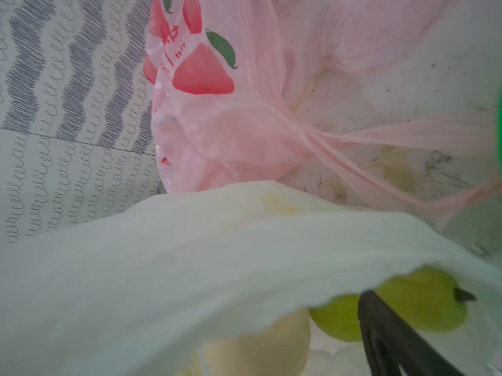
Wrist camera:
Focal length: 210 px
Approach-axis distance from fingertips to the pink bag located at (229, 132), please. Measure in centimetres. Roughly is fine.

12

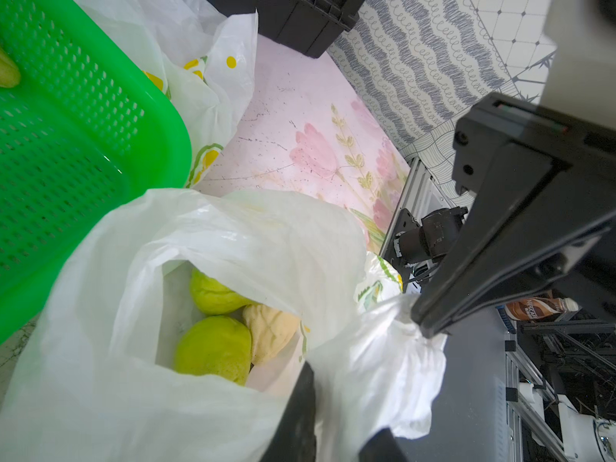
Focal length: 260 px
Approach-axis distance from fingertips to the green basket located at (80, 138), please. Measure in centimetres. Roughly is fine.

20

